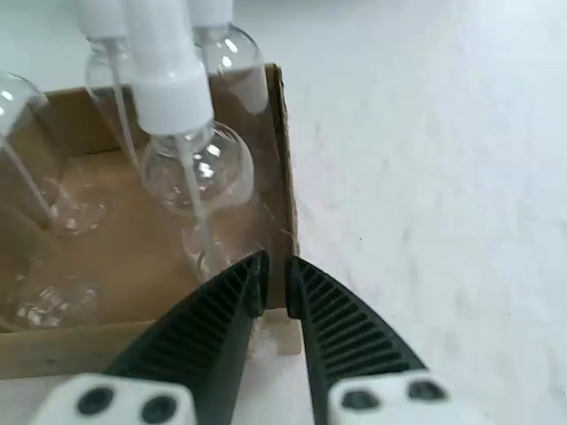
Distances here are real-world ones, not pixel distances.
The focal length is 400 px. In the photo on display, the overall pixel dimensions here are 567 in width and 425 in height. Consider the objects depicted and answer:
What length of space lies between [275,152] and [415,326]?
5.22 inches

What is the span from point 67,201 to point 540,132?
31.6 centimetres

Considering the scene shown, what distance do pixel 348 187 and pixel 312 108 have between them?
0.259ft

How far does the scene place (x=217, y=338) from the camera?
0.318 ft

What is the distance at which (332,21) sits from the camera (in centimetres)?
35.6

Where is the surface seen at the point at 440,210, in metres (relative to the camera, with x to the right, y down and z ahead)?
(0.089, -0.002, 0.241)

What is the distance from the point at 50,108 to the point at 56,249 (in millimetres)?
87

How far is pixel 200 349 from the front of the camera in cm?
9.2

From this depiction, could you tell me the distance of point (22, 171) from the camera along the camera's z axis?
0.227 metres

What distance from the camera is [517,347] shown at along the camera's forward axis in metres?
0.195

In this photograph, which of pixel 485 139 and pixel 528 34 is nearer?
pixel 485 139

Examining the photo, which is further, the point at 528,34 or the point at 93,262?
the point at 528,34

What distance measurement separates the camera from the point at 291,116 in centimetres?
29.5

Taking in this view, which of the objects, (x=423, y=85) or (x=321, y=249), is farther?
(x=423, y=85)

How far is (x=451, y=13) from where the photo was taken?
0.355 m

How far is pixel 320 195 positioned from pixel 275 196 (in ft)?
0.091

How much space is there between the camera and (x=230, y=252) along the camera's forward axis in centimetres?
22.9

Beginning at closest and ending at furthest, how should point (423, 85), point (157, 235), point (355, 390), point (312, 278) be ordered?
point (355, 390)
point (312, 278)
point (157, 235)
point (423, 85)

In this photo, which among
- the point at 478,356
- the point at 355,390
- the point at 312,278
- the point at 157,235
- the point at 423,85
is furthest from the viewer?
the point at 423,85

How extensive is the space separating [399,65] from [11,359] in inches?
12.25

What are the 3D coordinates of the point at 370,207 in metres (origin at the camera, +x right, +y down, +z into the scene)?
(0.047, -0.003, 0.245)

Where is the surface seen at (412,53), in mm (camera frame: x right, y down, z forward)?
(97, -130, 327)

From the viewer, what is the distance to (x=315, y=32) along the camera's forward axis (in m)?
0.348
